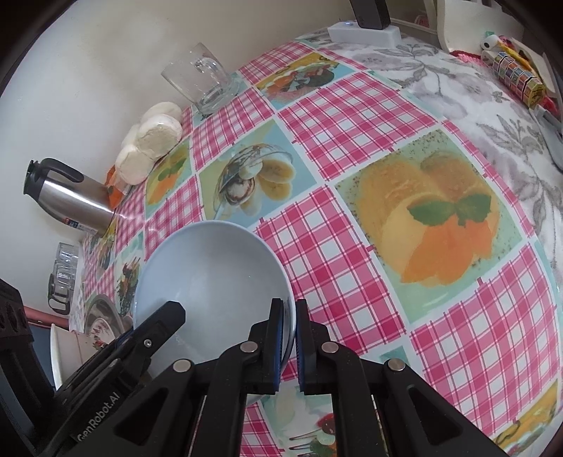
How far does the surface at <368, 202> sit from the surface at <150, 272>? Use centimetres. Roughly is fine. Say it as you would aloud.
seventeen centimetres
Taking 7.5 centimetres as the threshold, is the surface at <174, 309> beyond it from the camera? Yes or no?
yes
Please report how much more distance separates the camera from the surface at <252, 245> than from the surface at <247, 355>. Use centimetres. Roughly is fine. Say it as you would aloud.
six centimetres
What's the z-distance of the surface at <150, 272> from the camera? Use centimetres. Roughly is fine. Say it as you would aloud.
thirteen centimetres
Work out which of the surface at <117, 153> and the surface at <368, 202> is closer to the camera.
the surface at <368, 202>
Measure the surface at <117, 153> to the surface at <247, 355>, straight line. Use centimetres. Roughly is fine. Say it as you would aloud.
sixty centimetres
